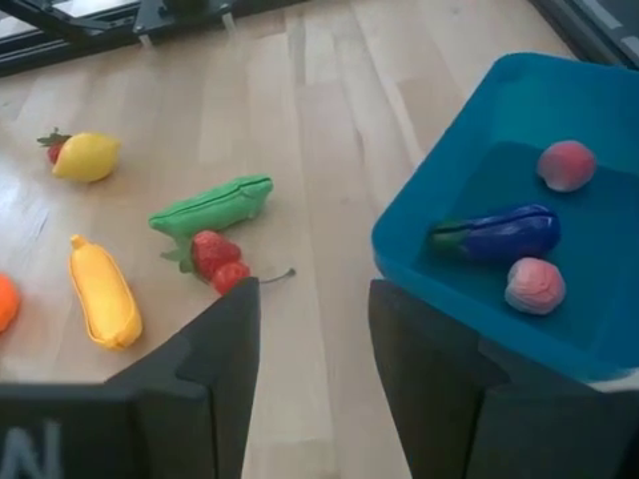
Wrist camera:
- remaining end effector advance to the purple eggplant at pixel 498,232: 14.4 cm
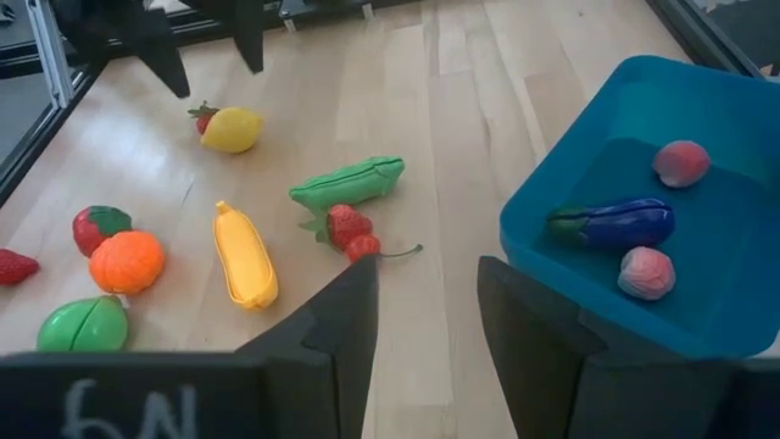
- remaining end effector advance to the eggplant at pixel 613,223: 13.8 cm
